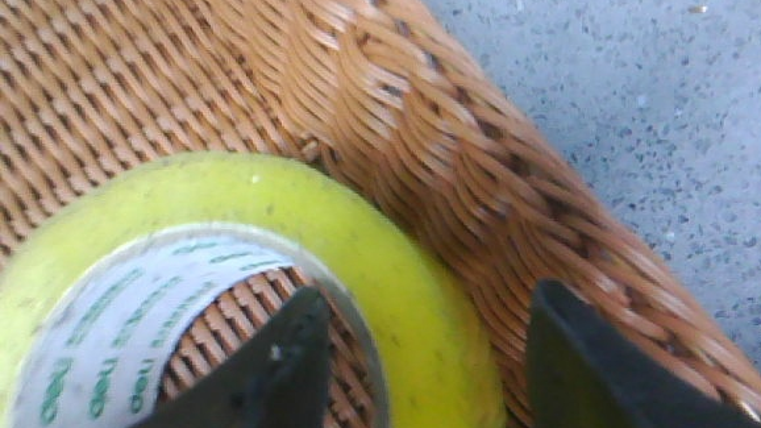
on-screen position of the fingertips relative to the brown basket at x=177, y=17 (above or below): below
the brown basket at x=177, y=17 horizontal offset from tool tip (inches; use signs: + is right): -3.2
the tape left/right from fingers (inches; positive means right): -2.6
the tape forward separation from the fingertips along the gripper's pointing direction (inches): 1.0
